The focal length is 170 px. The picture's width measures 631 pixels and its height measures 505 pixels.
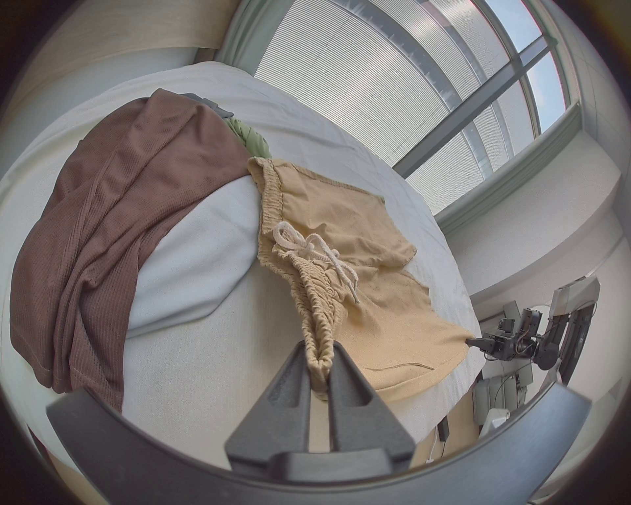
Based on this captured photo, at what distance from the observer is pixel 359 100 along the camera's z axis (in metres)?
0.89

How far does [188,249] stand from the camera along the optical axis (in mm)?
139

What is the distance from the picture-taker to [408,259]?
1.405ft

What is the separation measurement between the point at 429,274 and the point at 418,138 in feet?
4.15

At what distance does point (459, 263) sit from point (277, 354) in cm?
216.1

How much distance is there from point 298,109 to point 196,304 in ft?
3.00

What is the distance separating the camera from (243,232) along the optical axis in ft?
0.63

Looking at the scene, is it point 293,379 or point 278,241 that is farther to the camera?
point 278,241

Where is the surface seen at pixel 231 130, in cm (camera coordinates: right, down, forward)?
(-14.1, -20.5, 22.8)

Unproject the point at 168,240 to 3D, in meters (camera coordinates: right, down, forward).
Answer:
(-0.132, -0.011, 0.122)

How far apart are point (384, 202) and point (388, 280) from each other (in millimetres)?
318

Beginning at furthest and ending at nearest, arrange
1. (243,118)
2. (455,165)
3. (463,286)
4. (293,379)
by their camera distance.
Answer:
1. (455,165)
2. (463,286)
3. (243,118)
4. (293,379)

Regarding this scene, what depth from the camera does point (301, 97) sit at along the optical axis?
87.0cm

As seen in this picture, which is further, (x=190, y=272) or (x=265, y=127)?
(x=265, y=127)

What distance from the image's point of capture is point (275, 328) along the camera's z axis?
18.2 centimetres

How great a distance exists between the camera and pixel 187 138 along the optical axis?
0.17m

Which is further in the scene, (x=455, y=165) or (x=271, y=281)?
(x=455, y=165)

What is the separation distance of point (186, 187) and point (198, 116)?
0.14 meters

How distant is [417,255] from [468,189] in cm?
160.6

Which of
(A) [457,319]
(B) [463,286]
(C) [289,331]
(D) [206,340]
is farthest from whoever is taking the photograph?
(B) [463,286]

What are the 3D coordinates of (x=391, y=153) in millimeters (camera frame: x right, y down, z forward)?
(636, -838, 1238)

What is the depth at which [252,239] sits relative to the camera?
20.2 centimetres

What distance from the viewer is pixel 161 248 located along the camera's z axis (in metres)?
0.12
